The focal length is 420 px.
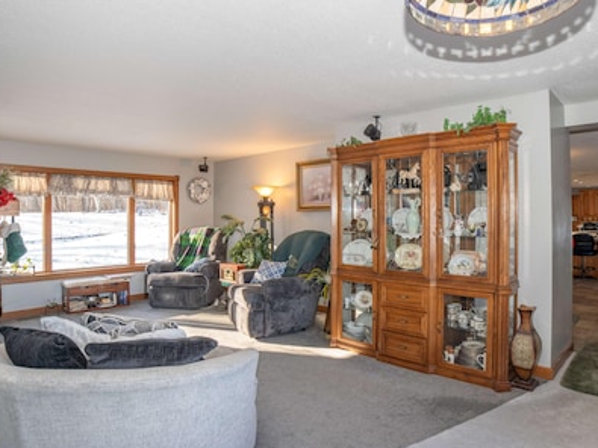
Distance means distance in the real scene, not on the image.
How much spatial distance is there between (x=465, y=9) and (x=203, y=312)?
5.38 metres

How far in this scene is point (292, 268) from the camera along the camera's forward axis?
5.26 metres

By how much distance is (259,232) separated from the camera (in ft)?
21.4

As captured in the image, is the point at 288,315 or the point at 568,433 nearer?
the point at 568,433

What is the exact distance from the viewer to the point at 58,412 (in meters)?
1.73

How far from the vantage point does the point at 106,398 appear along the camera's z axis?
174 cm

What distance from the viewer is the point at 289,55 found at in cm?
275

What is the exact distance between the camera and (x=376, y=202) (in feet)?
12.6

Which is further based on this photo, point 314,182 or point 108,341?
point 314,182

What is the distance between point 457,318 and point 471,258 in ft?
1.72

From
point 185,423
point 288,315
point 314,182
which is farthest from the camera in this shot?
point 314,182

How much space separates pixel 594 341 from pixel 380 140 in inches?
125

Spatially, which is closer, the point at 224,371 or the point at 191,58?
the point at 224,371

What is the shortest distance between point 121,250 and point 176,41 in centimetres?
524

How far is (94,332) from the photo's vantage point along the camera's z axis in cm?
239

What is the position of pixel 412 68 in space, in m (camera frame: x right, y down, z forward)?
(0.80, -1.09, 2.90)

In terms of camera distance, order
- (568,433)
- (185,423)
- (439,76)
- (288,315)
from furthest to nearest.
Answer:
(288,315) > (439,76) > (568,433) > (185,423)

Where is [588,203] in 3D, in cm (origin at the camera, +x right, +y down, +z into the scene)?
(783, -56, 1073)

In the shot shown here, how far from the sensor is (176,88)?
353cm

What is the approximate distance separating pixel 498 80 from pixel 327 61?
134cm

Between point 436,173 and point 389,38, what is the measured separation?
1.36 m

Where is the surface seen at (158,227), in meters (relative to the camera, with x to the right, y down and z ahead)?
(-2.36, 0.06, 7.55)

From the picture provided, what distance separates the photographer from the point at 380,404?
2.94 metres
